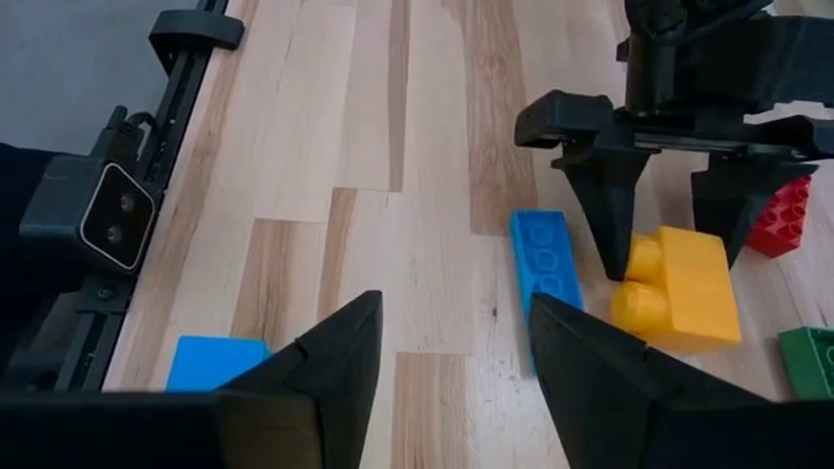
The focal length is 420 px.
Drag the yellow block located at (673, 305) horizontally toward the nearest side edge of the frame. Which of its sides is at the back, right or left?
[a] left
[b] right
a
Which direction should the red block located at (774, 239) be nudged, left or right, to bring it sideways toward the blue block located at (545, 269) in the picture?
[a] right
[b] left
b
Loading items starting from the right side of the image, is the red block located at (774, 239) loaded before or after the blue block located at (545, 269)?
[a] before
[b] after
a
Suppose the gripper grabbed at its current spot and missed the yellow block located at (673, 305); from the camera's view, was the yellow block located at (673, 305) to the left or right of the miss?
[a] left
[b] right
b
